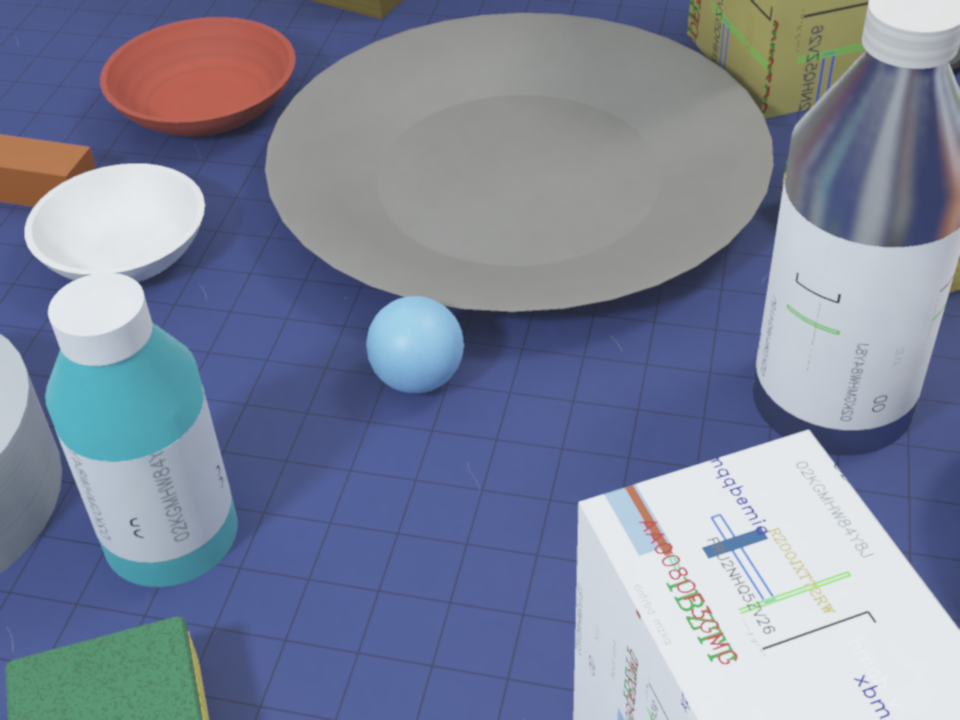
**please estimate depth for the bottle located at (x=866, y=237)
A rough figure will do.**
The scene depth at the bottle located at (x=866, y=237) is 44 cm.

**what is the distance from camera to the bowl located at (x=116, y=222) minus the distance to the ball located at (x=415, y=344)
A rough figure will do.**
The additional distance from the camera to the bowl located at (x=116, y=222), beyond the ball located at (x=415, y=344), is 11 cm.

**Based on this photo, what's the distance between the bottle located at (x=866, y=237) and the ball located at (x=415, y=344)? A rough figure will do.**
The bottle located at (x=866, y=237) and the ball located at (x=415, y=344) are 18 cm apart.

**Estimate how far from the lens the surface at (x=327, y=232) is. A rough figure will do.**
The scene depth at the surface at (x=327, y=232) is 60 cm.

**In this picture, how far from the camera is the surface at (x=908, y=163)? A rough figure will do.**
The depth of the surface at (x=908, y=163) is 42 cm.

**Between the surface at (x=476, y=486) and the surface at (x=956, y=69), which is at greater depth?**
Of the two, the surface at (x=476, y=486) and the surface at (x=956, y=69), the farther is the surface at (x=956, y=69).

